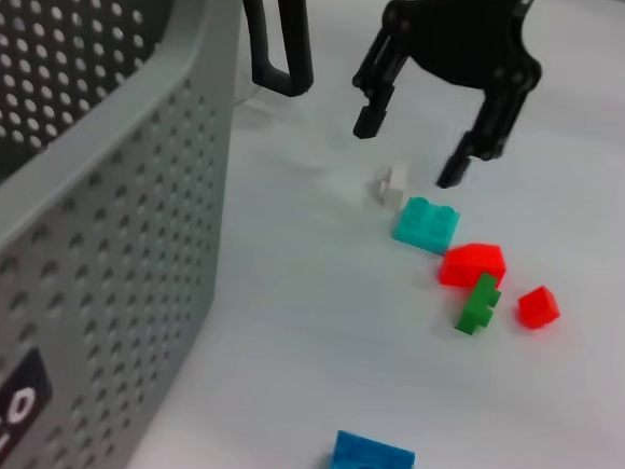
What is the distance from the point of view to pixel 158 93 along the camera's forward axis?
154 millimetres

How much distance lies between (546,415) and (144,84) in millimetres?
229

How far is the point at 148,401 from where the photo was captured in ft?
0.780

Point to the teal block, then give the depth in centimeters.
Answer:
(425, 224), 36.2 centimeters

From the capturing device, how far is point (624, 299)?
1.162ft

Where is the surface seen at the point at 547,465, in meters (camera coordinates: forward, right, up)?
(0.273, 0.098, -0.096)

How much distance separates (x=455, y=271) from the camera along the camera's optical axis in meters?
0.338

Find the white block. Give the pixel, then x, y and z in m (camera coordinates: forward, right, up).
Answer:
(391,183), at (0.379, 0.046, 0.029)

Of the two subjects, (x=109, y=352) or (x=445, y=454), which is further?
(x=445, y=454)

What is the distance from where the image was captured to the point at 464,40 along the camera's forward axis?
0.982 ft

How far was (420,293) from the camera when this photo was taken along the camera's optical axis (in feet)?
1.106

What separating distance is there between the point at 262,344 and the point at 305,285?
0.044 metres

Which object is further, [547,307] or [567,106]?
[567,106]

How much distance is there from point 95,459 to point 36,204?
0.367 feet

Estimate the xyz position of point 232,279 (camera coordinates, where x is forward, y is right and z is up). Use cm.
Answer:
(32.7, -4.0, -2.3)

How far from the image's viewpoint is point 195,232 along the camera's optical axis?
9.27 inches

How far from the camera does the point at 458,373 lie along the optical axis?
0.992ft

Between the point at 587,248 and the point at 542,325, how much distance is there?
82 mm

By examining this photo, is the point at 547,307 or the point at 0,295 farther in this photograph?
the point at 547,307
